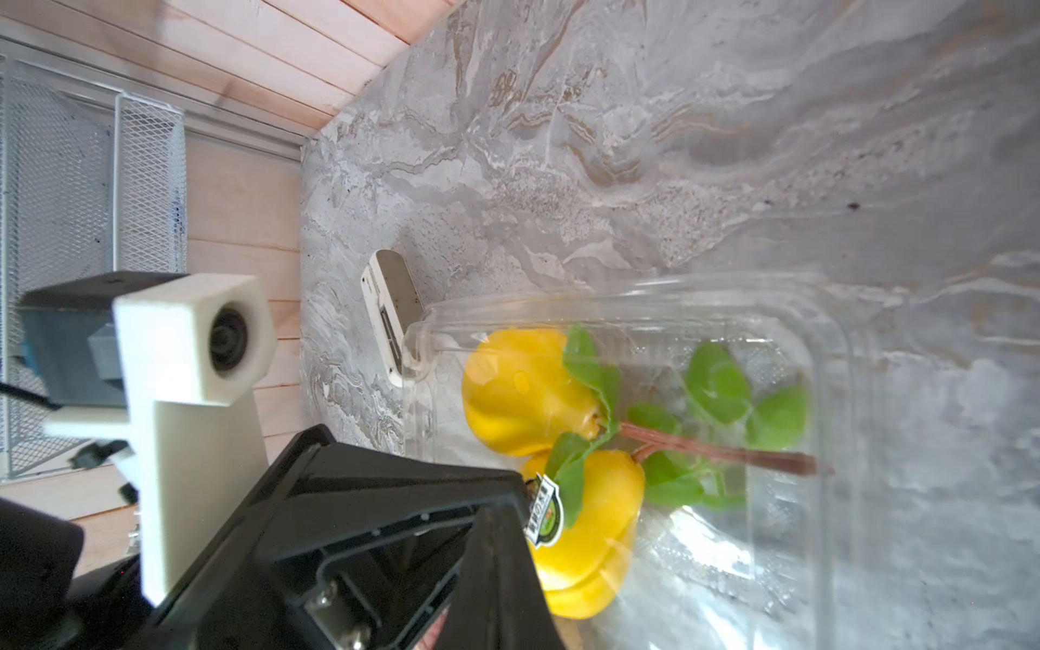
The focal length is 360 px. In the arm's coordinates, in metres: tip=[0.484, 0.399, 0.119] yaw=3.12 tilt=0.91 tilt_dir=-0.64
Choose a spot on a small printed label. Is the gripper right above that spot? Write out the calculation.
Small printed label: pixel (543, 509)
Going straight down, the gripper lands at: (575, 488)
Error right in the image ≈ -0.006 m
Error up in the image ≈ -0.005 m
Image right, in the arm's axes = (cos(yaw), sin(yaw)) = (cos(3.12), sin(3.12)) = (-1.000, 0.022)
Image up, in the arm's axes = (-sin(yaw), cos(yaw)) = (-0.022, -1.000)
Move = error right × image right + error up × image up = -0.006 × (-1.000, 0.022) + (-0.005) × (-0.022, -1.000) = (0.006, 0.005) m
Target = tip + move = (0.484, 0.399) + (0.006, 0.005) = (0.490, 0.404) m
Distance to move = √(0.006² + 0.005²) = 0.008 m
Lined up (within 0.02 m)? 0.008 < 0.02, so yes
